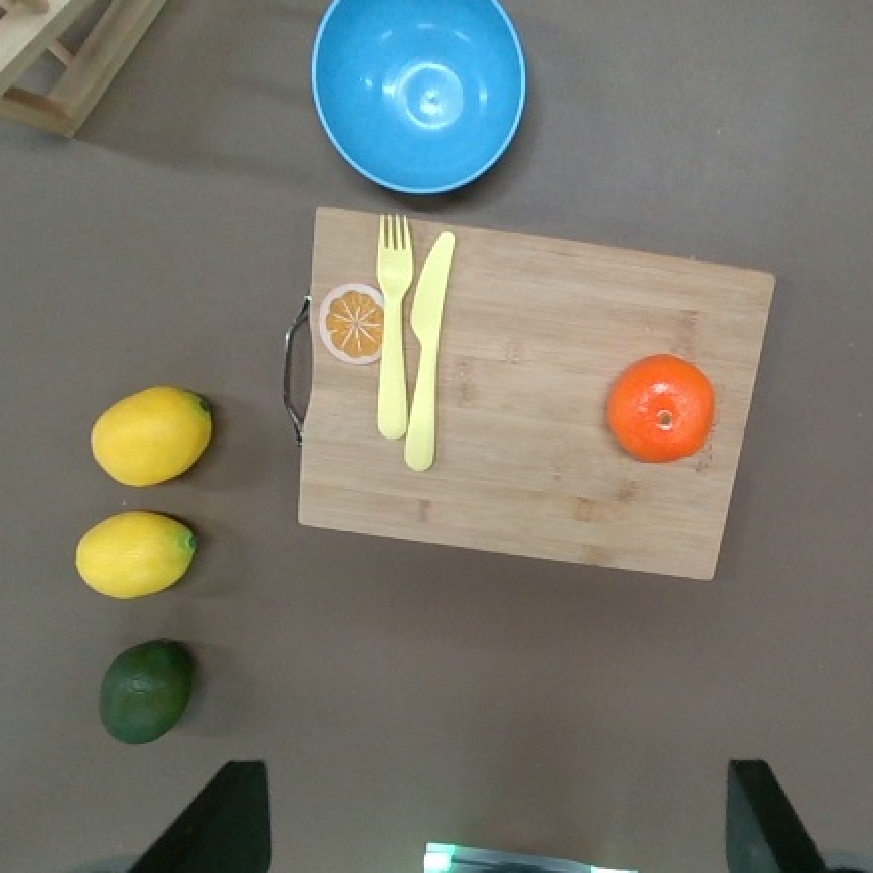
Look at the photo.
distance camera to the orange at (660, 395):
52 cm
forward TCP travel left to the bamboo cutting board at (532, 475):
43 cm
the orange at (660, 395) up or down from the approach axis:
up
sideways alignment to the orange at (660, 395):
right by 8 cm
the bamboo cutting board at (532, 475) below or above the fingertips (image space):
above
